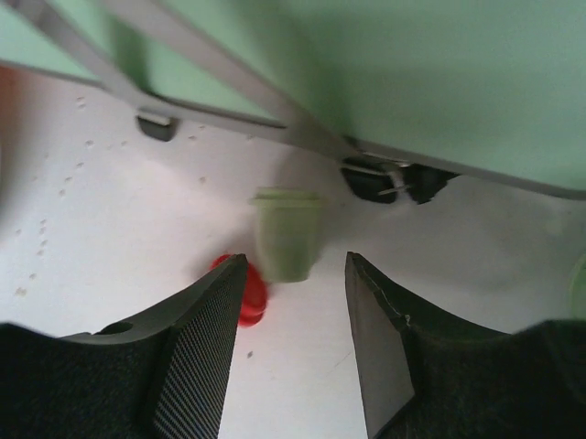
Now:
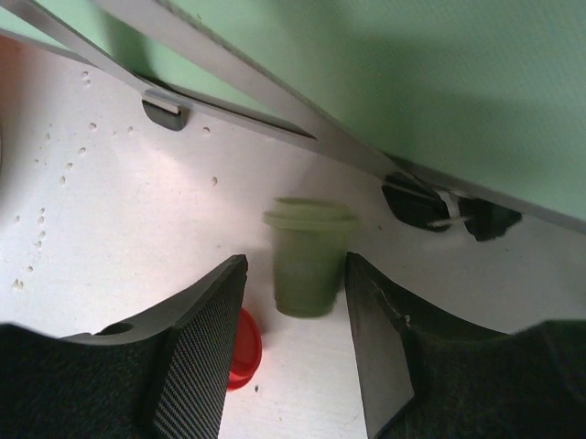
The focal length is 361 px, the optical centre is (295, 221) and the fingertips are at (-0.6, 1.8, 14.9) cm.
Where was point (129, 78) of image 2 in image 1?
[128, 92]
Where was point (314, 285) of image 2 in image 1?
[295, 254]
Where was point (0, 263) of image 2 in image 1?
[2, 274]
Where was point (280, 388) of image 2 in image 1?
[270, 352]
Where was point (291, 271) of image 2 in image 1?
[275, 243]
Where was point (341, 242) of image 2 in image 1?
[315, 217]
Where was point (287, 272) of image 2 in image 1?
[272, 244]
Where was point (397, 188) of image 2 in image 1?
[353, 169]
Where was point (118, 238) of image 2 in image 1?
[116, 239]
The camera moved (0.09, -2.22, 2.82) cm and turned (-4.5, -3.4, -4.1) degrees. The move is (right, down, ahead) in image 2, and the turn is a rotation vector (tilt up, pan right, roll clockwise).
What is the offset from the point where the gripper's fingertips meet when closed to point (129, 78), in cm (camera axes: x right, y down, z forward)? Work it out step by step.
Same point in image 1: (128, 92)
Lens distortion: small
Corrected for the turn = (128, 92) rotated by (4.5, 3.4, 4.1) degrees = (159, 52)
Disparity in x = 159 - 129 = 30 px
Pixels from centre = 159 - 295 = -136 px
Depth = (focal length · move right - pixels from centre · move ahead) / disparity = (361 · 0.09 - (-136) · 2.82) / 30 = (32.49 - (-383.52)) / 30 = 416.01 / 30 = 13.9 cm
Right of the camera = (x - centre x) · depth / focal length = (129 - 295) · 13.9 / 361 = -6.4 cm
Down from the camera = (y - centre y) · depth / focal length = (78 - 221) · 13.9 / 361 = -5.5 cm
From the fingertips = (right, down, depth) - fingertips = (-6.4, -5.5, 13.9) - (-0.6, 1.8, 14.9) = (-5.8, -7.3, -1.0) cm
Would closing now pinch that exact spot? no
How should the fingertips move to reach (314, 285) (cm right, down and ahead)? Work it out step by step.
Same point in image 1: (295, 254)
Lens distortion: small
Corrected for the turn = (295, 254) rotated by (4.5, 3.4, 4.1) degrees = (315, 226)
Disparity in y = 226 - 285 = -59 px
Pixels from centre = 226 - 221 = 5 px
Depth = (focal length · move down - pixels from centre · move ahead) / disparity = (361 · (-2.22) - 5 · 2.82) / (-59) = (-801.42 - 14.1) / (-59) = -815.52 / (-59) = 13.8 cm
Right of the camera = (x - centre x) · depth / focal length = (314 - 295) · 13.8 / 361 = 0.7 cm
Down from the camera = (y - centre y) · depth / focal length = (285 - 221) · 13.8 / 361 = 2.4 cm
From the fingertips = (right, down, depth) - fingertips = (0.7, 2.4, 13.8) - (-0.6, 1.8, 14.9) = (1.3, 0.6, -1.1) cm
Would closing now pinch that exact spot? yes
